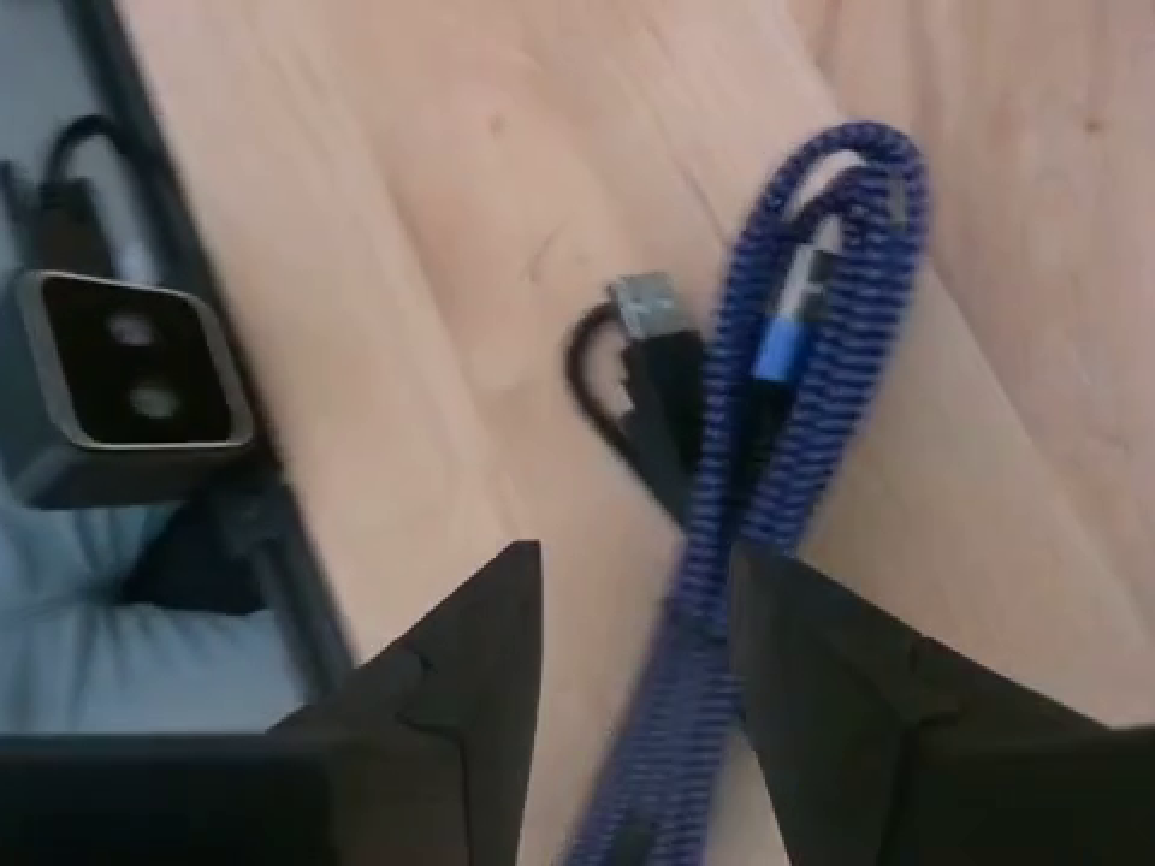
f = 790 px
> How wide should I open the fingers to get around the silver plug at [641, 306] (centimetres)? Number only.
1.2
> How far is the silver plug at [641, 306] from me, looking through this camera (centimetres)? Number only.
14.5
